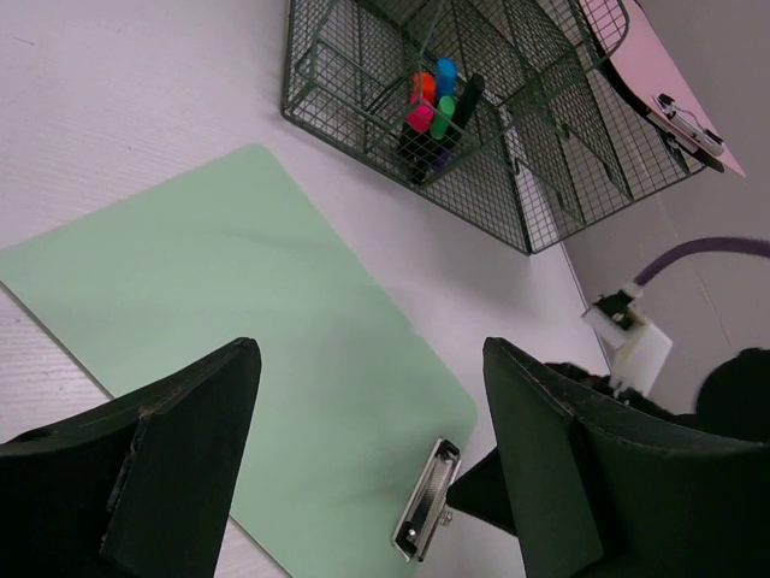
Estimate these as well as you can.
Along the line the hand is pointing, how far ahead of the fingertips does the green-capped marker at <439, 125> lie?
around 0.318 metres
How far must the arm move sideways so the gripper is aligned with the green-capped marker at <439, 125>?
right: 0.055 metres
